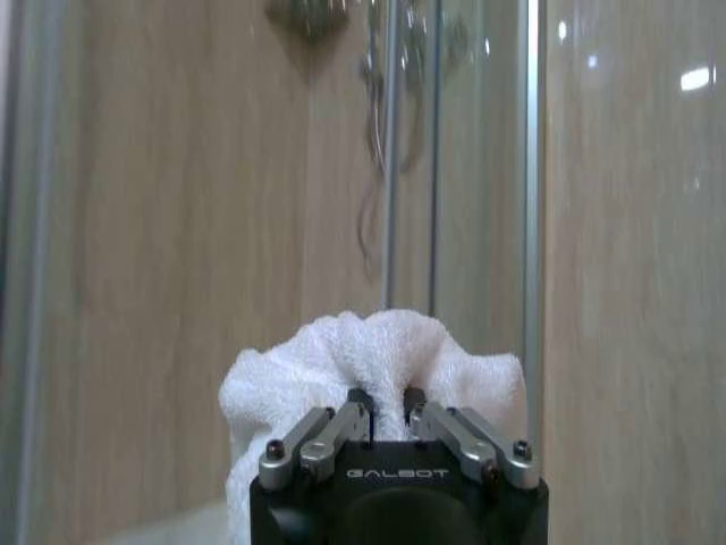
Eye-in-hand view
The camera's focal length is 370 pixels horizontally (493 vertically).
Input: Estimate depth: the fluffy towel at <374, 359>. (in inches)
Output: approx. 7.8 inches
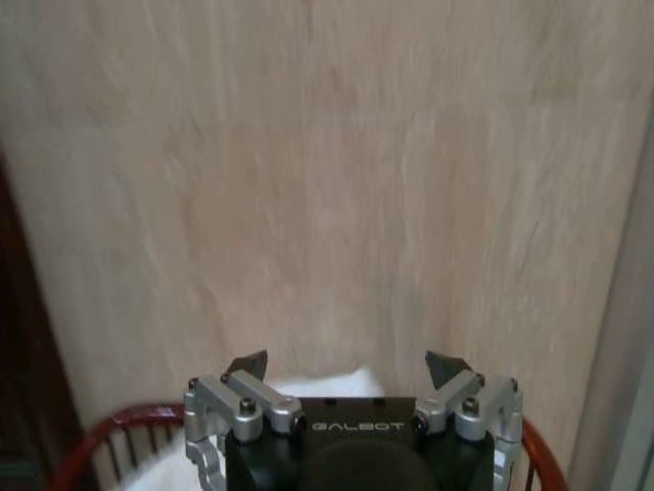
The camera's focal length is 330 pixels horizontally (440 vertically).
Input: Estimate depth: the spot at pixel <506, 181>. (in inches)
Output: approx. 11.8 inches
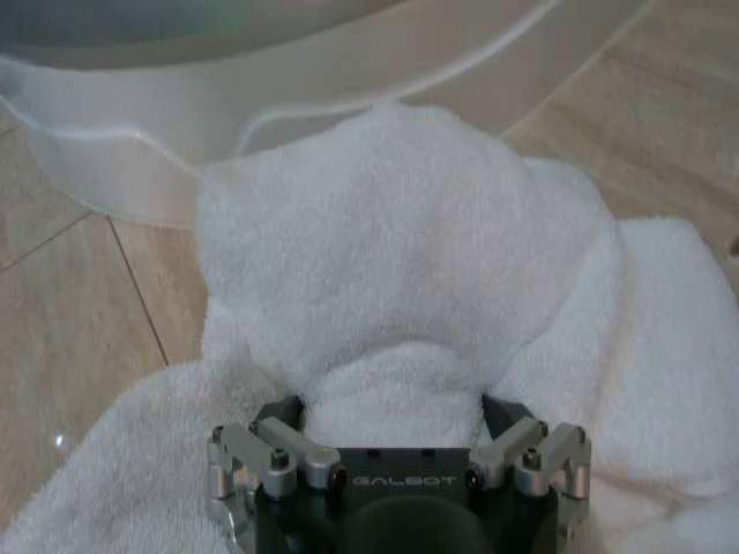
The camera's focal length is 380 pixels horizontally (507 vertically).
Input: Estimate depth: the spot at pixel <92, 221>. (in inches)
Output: approx. 20.2 inches
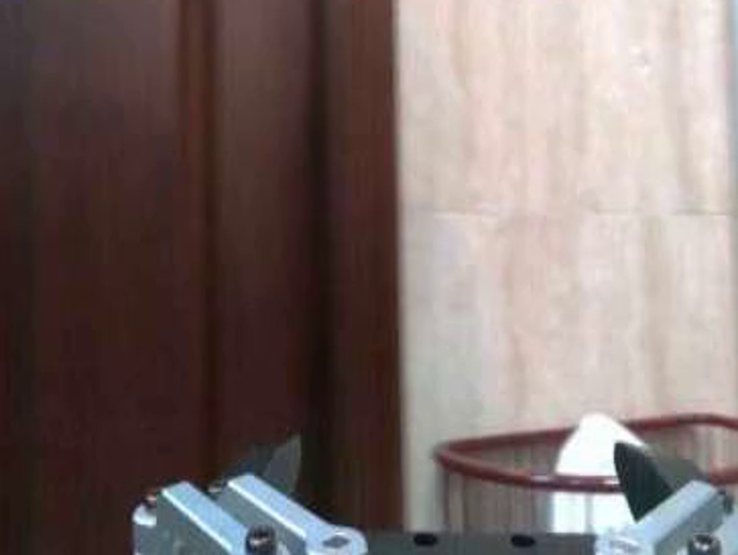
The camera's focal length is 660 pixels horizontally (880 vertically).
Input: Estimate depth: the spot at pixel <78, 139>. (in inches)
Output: approx. 29.2 inches
